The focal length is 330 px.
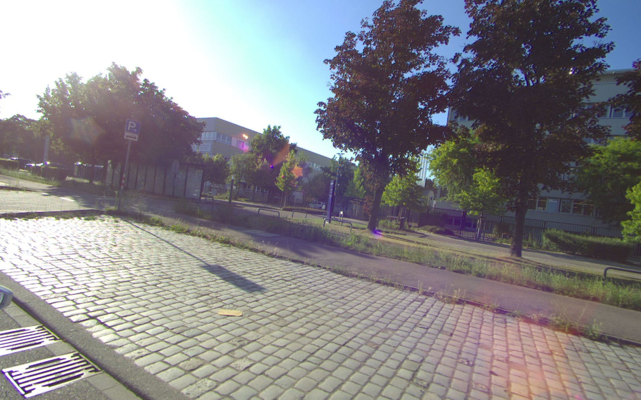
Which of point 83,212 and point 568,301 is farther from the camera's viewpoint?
point 83,212

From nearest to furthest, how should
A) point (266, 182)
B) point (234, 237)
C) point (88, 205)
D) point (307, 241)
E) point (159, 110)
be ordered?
1. point (234, 237)
2. point (307, 241)
3. point (88, 205)
4. point (159, 110)
5. point (266, 182)

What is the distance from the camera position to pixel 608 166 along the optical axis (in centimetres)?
3108

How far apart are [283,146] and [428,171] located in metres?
26.2

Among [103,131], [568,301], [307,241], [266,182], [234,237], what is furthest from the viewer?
[266,182]

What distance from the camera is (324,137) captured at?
18.0 meters

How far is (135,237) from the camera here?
8104 mm

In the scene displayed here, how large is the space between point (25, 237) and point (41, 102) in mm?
28208

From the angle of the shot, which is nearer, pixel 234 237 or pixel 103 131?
pixel 234 237

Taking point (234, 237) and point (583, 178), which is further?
point (583, 178)

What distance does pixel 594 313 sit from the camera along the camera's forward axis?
590 centimetres

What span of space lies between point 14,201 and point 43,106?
2211cm

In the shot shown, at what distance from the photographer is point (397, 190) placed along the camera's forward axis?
31.1 m

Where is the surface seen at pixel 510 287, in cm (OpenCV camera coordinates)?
(418, 168, 729)

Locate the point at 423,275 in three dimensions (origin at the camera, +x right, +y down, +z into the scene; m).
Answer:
(2.30, 1.44, 7.45)

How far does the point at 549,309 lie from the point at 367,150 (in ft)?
39.8

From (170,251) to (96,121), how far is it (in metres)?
25.7

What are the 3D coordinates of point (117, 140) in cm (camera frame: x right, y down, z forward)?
(-1663, -538, 2682)

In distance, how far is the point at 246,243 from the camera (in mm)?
8784

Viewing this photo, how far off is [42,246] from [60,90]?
29302mm

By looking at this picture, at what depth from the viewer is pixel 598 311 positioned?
6068 millimetres

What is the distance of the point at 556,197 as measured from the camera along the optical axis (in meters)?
39.6

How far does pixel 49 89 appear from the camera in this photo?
28909mm
